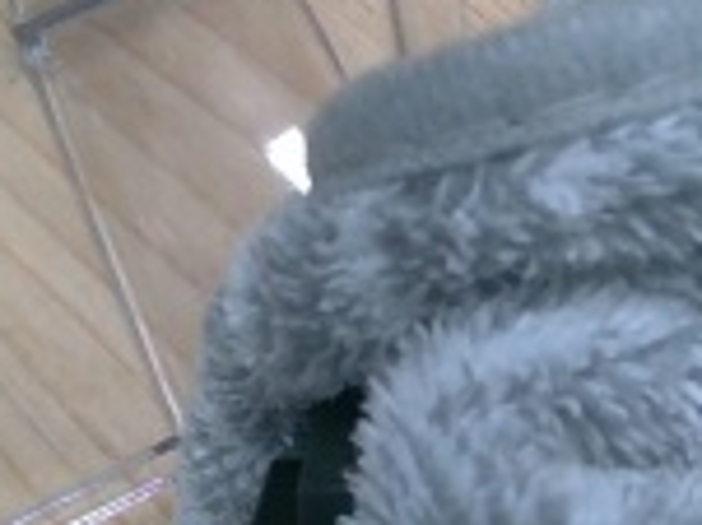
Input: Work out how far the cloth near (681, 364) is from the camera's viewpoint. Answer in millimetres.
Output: 74 millimetres
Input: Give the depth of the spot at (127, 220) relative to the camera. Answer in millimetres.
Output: 149 millimetres
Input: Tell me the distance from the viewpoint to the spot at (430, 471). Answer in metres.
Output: 0.072 metres
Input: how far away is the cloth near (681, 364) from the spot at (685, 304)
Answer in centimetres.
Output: 0.5 centimetres
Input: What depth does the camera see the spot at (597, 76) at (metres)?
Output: 0.079 metres
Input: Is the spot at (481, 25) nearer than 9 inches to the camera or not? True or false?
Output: true
